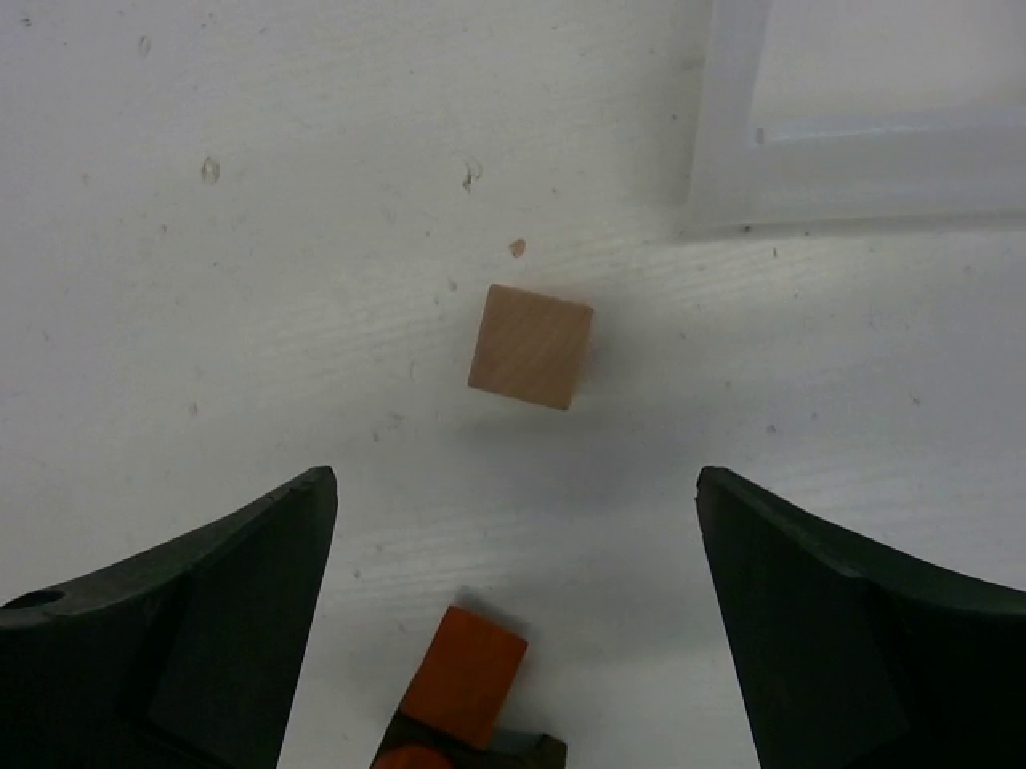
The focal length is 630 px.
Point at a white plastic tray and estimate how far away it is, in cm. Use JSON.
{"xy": [864, 120], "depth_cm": 14.4}
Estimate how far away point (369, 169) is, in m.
0.202
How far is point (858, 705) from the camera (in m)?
0.079
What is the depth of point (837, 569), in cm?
8.5
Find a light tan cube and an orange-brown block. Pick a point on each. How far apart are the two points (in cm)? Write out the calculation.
Light tan cube: pixel (531, 346), depth ≈ 17.6 cm
Orange-brown block: pixel (465, 676), depth ≈ 20.3 cm
Gap in the image plane ≈ 10.7 cm
Depth gap = 20.3 - 17.6 = 2.7 cm
Straight-line distance = sqrt(gap in the image plane^2 + depth gap^2) = sqrt(10.7^2 + 2.7^2) = 11.0 cm
